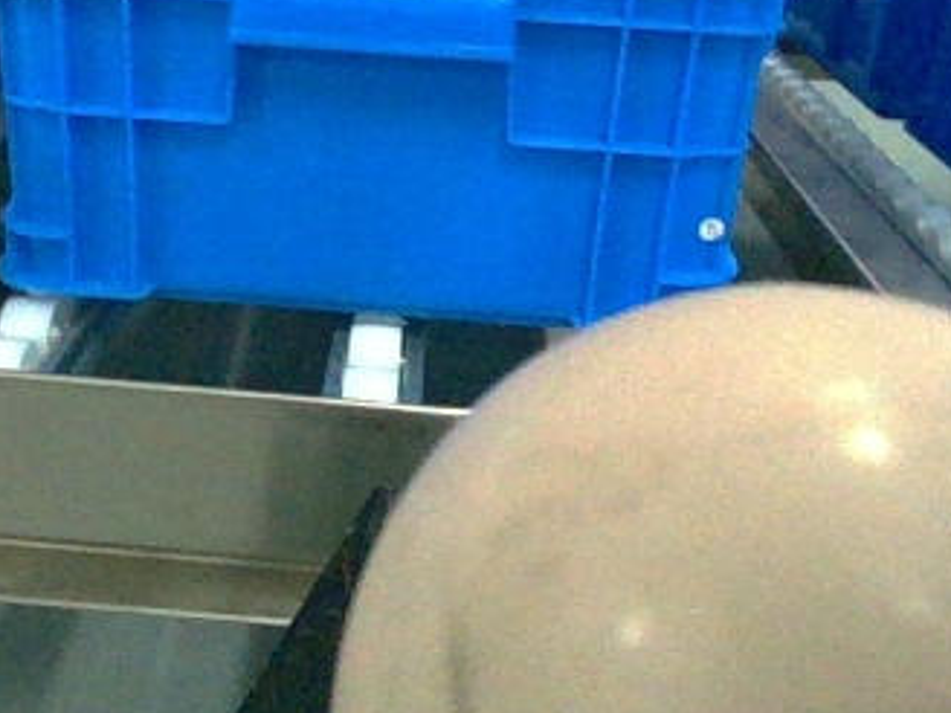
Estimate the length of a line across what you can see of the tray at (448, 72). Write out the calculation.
Physical size ≈ 28.9 cm
Edge pixels: (2, 48), (754, 89)
Size in pixels = √((754 − 2)² + (89 − 48)²) = 753 px
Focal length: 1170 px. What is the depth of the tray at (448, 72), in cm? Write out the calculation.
Depth = focal length × physical size / size in pixels = 1170 × 28.9 / 753 = 44.9 cm
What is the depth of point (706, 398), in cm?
8.3
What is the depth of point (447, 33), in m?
0.419
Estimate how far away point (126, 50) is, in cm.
43.8
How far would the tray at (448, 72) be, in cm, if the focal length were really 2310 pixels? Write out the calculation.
Depth = focal length × physical size / size in pixels = 2310 × 28.9 / 753 = 88.7 cm
